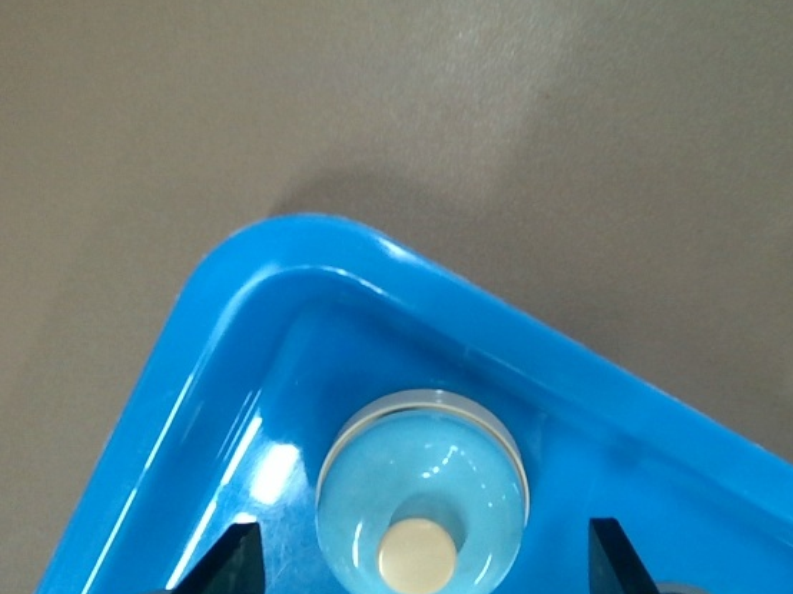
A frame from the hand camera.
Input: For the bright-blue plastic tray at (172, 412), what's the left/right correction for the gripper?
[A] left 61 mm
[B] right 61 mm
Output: A
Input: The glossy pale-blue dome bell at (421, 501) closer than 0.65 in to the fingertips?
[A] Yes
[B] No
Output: B
